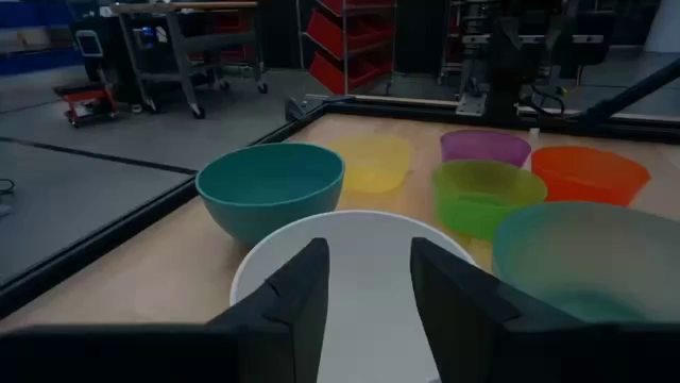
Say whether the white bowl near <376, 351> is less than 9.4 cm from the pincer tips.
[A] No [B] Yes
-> [A] No
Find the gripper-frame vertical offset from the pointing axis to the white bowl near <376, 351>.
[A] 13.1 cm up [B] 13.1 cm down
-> [B] 13.1 cm down
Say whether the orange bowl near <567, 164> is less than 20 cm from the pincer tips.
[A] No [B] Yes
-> [A] No
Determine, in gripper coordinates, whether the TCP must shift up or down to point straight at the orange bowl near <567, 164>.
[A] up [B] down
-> [B] down
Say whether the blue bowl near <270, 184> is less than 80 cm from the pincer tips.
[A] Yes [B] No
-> [A] Yes
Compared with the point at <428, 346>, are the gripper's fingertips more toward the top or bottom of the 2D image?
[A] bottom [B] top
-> [B] top
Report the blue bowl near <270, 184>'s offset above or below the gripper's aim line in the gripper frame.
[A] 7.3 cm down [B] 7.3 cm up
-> [A] 7.3 cm down
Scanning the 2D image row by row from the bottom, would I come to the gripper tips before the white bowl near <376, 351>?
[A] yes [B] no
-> [B] no
